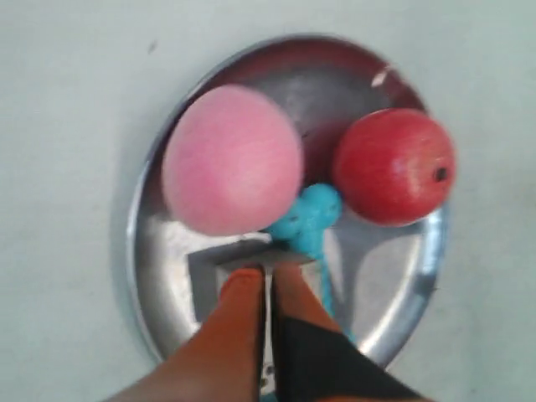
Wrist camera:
(1) Cutting the photo along a vertical line between the red ball at 395,161 and the pink ball at 233,167, which half, left or right, would the red ball at 395,161 end up in?
Solution: right
(2) After flipping this image so top swaps with bottom, is the red ball at 395,161 on the right or left?
Solution: right
